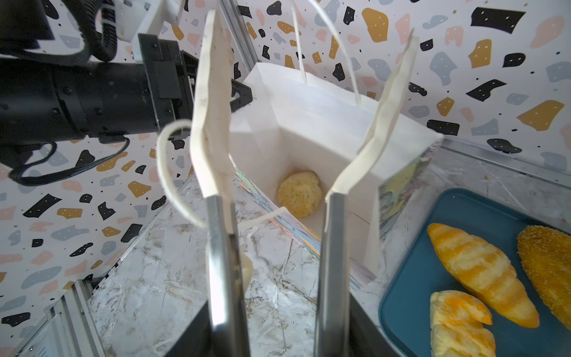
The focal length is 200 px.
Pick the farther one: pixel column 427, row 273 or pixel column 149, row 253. pixel column 149, row 253
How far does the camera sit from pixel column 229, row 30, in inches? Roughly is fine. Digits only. 21
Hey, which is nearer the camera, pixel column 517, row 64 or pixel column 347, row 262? pixel column 347, row 262
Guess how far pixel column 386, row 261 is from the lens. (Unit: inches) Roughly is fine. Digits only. 14
